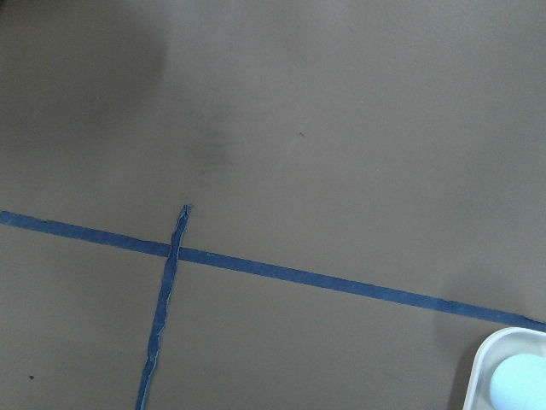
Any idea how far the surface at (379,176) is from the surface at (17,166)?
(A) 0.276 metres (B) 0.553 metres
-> (A) 0.276 metres
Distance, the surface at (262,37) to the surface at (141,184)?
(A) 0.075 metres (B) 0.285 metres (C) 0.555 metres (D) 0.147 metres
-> (D) 0.147 metres
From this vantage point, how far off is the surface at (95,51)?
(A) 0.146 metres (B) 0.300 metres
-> (B) 0.300 metres
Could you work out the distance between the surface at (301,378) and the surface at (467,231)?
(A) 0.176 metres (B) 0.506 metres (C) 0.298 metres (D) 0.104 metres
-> (A) 0.176 metres
